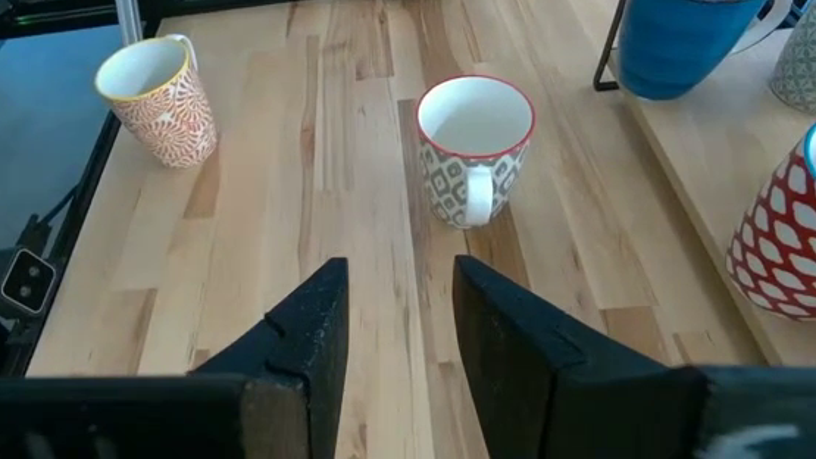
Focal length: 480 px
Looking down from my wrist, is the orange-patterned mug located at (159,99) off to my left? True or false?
true
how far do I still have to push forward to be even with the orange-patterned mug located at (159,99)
I'd say 0.317 m.
